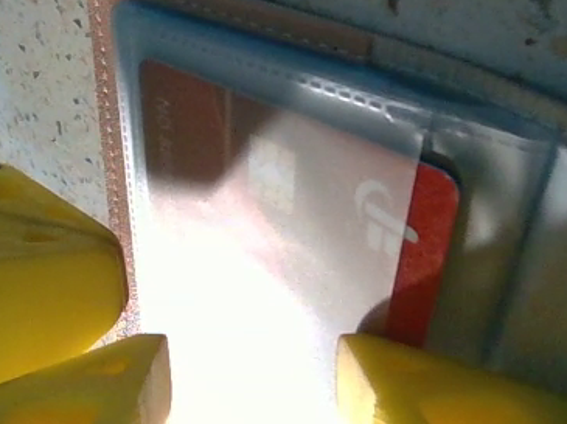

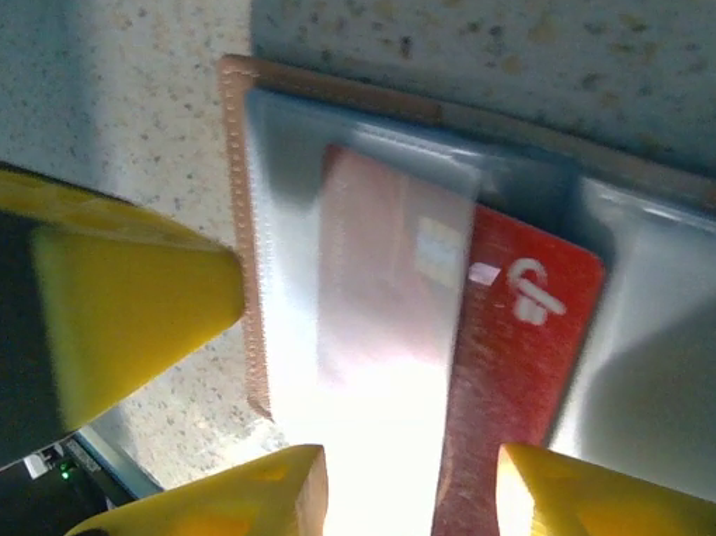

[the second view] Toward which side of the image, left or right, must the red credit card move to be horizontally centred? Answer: left
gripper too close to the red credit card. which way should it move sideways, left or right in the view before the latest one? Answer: left
